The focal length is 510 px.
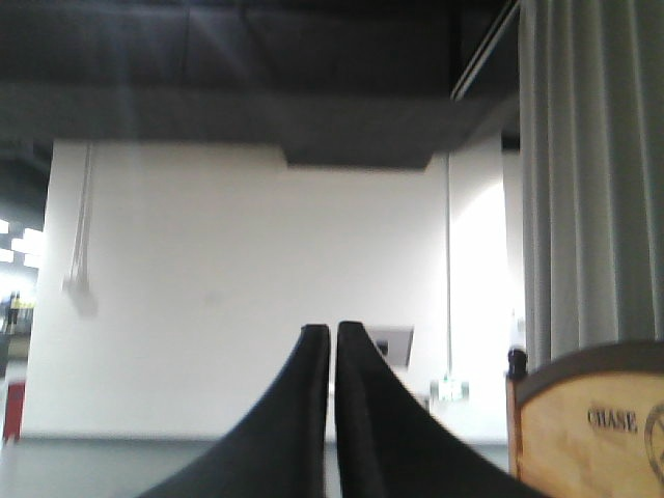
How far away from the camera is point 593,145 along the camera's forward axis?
1.38 meters

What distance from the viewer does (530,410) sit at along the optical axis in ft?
4.76

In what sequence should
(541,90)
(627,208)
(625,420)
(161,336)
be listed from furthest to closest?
(161,336)
(541,90)
(627,208)
(625,420)

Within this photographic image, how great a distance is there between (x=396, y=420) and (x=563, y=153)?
163.8 cm

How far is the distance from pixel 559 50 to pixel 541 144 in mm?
285

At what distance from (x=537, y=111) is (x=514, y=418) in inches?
37.31

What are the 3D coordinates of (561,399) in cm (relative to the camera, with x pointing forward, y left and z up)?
(127.3, -56.0, -40.5)

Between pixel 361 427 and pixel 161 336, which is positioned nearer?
pixel 361 427

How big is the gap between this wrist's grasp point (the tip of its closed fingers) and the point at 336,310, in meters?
4.87

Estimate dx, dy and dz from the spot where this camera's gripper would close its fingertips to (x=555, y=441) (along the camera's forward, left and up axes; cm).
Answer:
(117.5, -55.3, -48.6)

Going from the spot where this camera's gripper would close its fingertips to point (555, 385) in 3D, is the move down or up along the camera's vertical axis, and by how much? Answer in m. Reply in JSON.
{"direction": "down", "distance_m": 0.350}

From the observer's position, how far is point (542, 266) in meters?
1.66

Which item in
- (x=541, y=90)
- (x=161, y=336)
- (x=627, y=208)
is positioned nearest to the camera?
(x=627, y=208)

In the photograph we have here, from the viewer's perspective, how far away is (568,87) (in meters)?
1.49

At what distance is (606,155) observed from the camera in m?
1.30

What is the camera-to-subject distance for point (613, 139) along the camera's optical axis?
49.95 inches

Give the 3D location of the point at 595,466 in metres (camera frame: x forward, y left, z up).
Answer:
(1.113, -0.560, -0.497)

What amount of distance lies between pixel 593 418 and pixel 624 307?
0.27 metres

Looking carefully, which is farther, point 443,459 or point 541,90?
point 541,90

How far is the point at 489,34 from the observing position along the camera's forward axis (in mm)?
1941

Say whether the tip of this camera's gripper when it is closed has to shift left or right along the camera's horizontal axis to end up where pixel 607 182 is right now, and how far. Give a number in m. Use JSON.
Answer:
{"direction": "right", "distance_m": 0.679}

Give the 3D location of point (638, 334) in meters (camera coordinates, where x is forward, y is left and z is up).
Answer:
(1.183, -0.695, -0.227)

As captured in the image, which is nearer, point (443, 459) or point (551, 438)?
point (443, 459)

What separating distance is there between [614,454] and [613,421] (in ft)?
0.21

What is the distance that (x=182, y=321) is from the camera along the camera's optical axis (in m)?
4.89

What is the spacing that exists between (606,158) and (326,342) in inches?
55.00

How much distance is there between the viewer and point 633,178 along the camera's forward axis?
1226 millimetres
